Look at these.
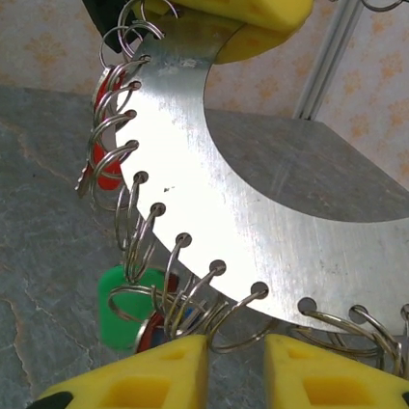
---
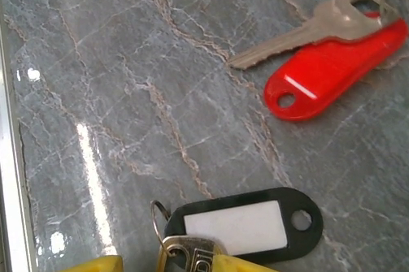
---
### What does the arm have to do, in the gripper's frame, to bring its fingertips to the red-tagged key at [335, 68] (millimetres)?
right 53, then up 52, then forward 34

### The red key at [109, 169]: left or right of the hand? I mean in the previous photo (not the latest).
left

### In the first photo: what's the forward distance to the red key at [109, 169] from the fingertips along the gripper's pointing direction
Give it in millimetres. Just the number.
40

